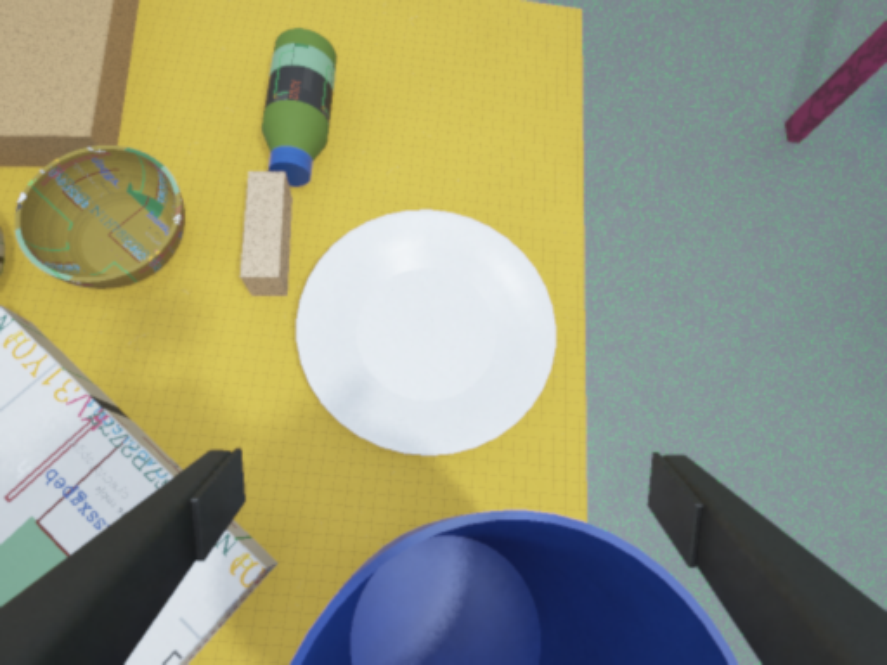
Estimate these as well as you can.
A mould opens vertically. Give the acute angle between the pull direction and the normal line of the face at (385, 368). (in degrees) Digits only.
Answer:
0
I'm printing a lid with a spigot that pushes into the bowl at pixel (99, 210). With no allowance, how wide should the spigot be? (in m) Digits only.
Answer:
0.09
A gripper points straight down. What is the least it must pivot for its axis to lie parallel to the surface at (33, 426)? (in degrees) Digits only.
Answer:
90
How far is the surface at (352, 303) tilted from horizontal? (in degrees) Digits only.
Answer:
24
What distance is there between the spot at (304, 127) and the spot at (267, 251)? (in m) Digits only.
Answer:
0.10
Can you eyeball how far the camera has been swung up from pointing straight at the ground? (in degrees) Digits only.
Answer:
20
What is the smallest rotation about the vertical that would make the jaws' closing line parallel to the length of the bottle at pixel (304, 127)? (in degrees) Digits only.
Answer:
89
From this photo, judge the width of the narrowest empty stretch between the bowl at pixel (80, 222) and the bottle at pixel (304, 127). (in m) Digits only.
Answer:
0.06
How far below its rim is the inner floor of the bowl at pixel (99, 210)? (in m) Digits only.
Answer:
0.04
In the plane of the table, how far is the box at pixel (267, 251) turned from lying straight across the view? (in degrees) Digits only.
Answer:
88
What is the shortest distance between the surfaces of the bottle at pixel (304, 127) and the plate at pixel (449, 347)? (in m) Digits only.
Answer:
0.05
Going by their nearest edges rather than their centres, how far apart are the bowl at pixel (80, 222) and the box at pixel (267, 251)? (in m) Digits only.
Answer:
0.04
